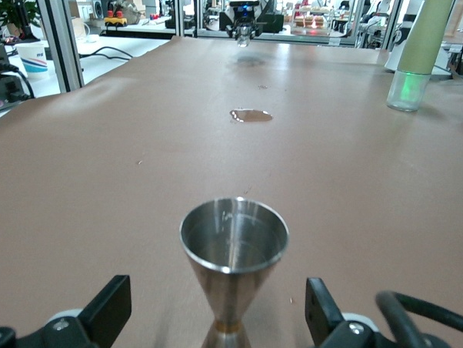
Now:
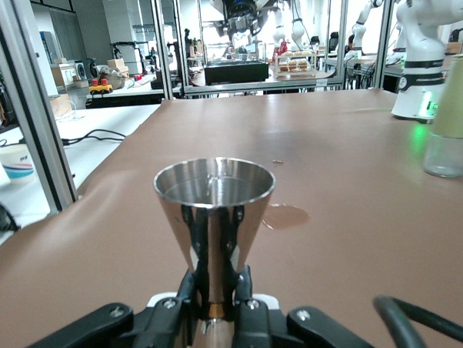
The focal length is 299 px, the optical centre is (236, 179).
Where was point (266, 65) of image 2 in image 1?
[281, 17]
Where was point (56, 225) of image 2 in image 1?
[64, 99]
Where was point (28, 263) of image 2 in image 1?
[41, 118]
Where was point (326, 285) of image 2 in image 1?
[267, 151]
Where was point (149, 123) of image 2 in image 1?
[157, 51]
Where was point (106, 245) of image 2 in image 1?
[104, 115]
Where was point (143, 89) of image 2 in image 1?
[157, 27]
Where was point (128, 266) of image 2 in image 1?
[118, 127]
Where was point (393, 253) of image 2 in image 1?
[329, 143]
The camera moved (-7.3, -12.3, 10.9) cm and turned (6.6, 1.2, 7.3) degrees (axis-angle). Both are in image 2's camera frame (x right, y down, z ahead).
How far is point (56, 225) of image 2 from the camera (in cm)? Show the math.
Match in image 1: (64, 99)
Lens distortion: small
Corrected for the turn = (64, 99) rotated by (-6.6, -1.2, -7.3) degrees = (52, 157)
Parallax in y = 157 - 225 = -68 px
Pixels from centre = 157 - 179 = -22 px
Depth = (focal length * move down - pixels from centre * move ahead) / parallax = (299 * (-12.3) - (-22) * 10.9) / (-68) = (-3677.7 - (-239.8)) / (-68) = -3437.9 / (-68) = 50.6 cm
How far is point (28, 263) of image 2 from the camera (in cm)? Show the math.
Match in image 1: (41, 118)
Lens distortion: small
Corrected for the turn = (41, 118) rotated by (-6.6, -1.2, -7.3) degrees = (30, 178)
Parallax in y = 178 - 263 = -85 px
Pixels from centre = 178 - 179 = -1 px
Depth = (focal length * move down - pixels from centre * move ahead) / parallax = (299 * (-12.3) - (-1) * 10.9) / (-85) = (-3677.7 - (-10.9)) / (-85) = -3666.8 / (-85) = 43.1 cm
